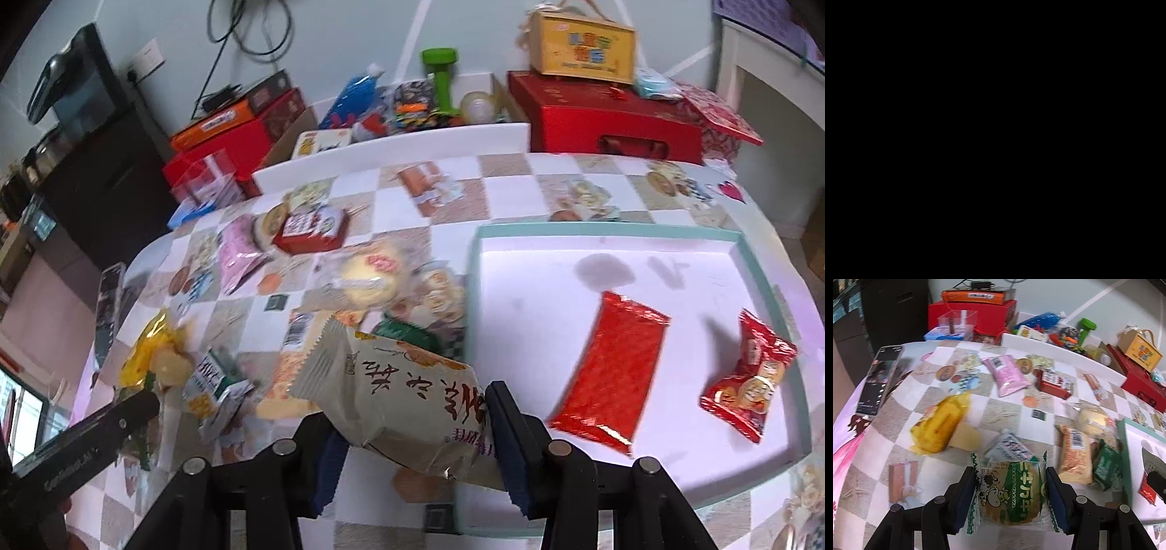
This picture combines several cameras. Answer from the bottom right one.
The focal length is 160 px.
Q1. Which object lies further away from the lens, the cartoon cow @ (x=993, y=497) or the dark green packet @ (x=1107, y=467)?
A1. the dark green packet

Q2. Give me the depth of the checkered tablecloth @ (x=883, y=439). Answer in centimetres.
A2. ~18.9 centimetres

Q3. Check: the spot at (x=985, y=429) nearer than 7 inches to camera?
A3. no

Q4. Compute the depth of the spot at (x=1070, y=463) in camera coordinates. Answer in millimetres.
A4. ~187 millimetres

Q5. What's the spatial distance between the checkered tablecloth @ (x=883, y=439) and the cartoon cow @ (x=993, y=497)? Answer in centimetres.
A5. ~20.5 centimetres

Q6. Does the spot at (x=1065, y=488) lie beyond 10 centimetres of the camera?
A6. no

